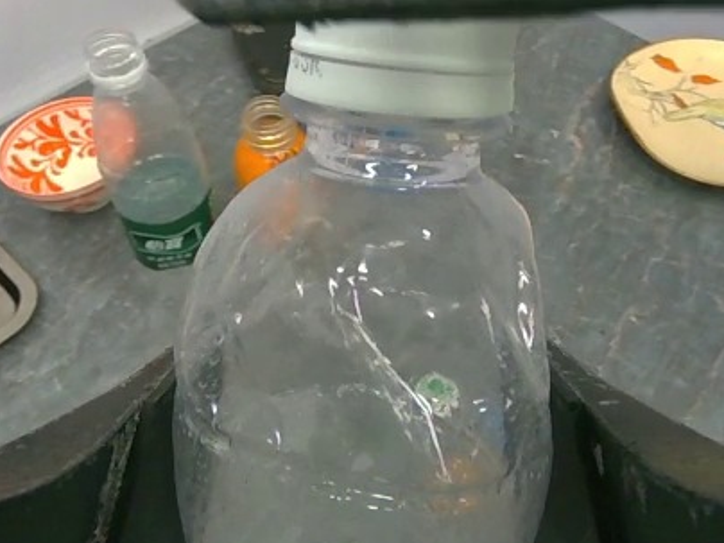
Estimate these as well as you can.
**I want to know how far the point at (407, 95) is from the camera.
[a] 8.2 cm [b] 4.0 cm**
a

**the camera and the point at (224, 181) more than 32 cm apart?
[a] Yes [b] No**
a

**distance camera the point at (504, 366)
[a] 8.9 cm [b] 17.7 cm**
a

